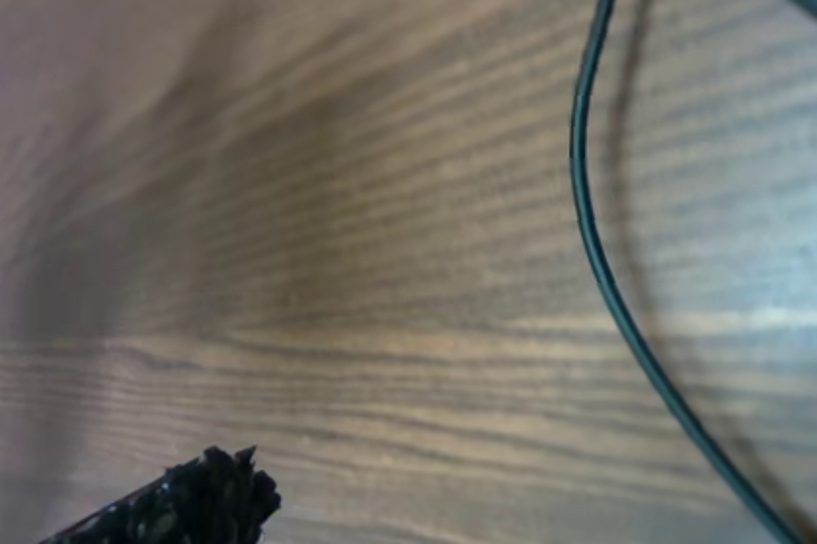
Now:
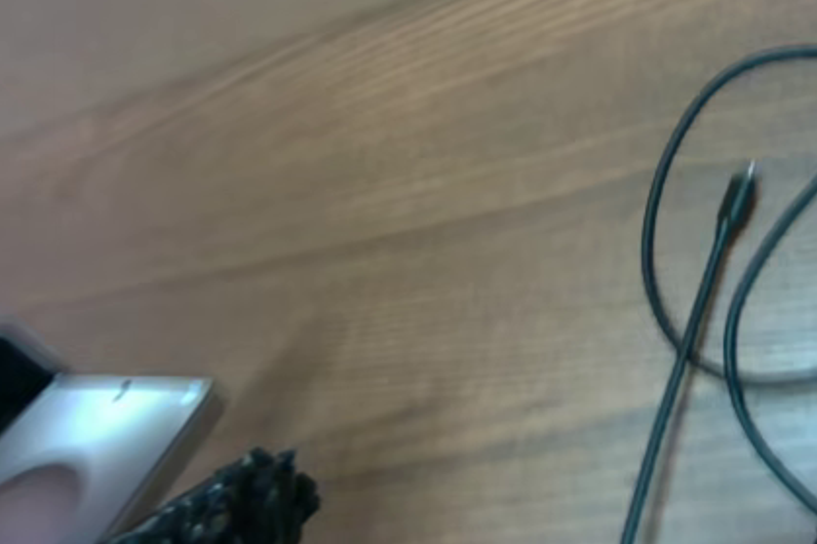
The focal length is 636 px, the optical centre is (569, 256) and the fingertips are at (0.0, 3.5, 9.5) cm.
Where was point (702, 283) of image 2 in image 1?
out of view
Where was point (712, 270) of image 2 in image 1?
out of view
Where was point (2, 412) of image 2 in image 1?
out of view
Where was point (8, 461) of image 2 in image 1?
out of view
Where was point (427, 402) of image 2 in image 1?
[360, 15]
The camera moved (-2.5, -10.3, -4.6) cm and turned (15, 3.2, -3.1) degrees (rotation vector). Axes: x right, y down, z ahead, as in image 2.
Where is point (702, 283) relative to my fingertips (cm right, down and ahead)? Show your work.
In image 1: out of view, so can't triangulate
Estimated depth ≈ 26.7 cm
Right of the camera = (x - centre x) * depth / focal length = (702 - 569) * 26.7 / 636 = 5.6 cm
Down from the camera = (y - centre y) * depth / focal length = (283 - 256) * 26.7 / 636 = 1.1 cm
Offset = (right, down, depth) - fingertips = (5.6, 1.1, 26.7) - (0.0, 3.5, 9.5) = (5.6, -2.4, 17.2) cm
If I closed now, would that point be between the fingertips? no
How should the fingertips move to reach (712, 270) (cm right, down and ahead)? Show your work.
In image 1: out of view, so can't triangulate
Estimated depth ≈ 26.7 cm
Right of the camera = (x - centre x) * depth / focal length = (712 - 569) * 26.7 / 636 = 6.0 cm
Down from the camera = (y - centre y) * depth / focal length = (270 - 256) * 26.7 / 636 = 0.6 cm
Offset = (right, down, depth) - fingertips = (6.0, 0.6, 26.7) - (0.0, 3.5, 9.5) = (6.0, -2.9, 17.2) cm
If I closed now, would that point be between the fingertips? no
